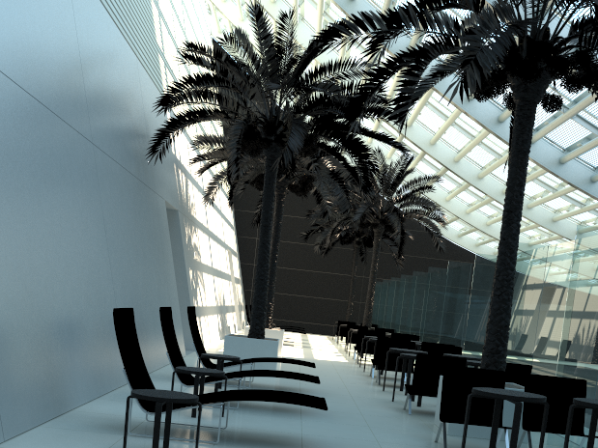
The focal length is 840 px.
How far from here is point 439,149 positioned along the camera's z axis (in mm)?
28570

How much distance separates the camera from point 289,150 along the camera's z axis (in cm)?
1468

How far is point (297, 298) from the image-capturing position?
4075 centimetres

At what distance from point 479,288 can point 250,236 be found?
2601 cm

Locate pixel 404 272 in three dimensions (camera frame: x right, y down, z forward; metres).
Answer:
(5.06, 2.31, 40.87)

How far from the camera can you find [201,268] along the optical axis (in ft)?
76.9

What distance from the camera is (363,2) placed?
2274 centimetres

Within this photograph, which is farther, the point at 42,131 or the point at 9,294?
the point at 42,131

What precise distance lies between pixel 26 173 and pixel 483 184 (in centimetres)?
2163

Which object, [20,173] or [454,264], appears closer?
[20,173]

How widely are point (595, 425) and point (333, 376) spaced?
30.3 ft

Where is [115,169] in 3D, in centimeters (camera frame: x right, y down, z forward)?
(-277, -78, 1334)

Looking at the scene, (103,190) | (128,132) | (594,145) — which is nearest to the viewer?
(103,190)

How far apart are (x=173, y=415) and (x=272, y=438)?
1.45 m

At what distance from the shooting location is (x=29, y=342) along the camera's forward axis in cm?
783

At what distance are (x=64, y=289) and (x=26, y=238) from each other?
1.15 m

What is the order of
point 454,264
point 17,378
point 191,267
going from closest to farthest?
point 17,378 < point 454,264 < point 191,267

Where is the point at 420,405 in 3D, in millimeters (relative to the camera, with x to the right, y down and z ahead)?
(1874, 2742, 12690)

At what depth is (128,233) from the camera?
13.5 m

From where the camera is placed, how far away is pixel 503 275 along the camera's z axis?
10469mm

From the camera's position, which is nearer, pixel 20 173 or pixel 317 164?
pixel 20 173

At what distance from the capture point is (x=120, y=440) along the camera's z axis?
731 centimetres

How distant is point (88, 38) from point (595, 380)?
8.41 metres
